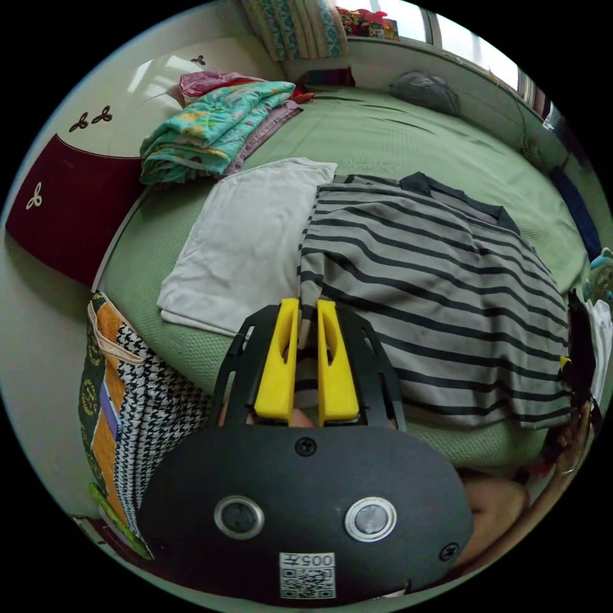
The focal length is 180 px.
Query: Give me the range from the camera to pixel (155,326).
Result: 302 mm
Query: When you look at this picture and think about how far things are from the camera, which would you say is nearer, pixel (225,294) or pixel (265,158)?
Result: pixel (225,294)
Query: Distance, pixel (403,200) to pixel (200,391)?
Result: 744 mm
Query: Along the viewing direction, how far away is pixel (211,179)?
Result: 400 mm
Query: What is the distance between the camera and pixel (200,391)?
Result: 499 mm
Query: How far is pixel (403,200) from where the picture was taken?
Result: 252 mm
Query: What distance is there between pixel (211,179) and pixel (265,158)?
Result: 171 mm
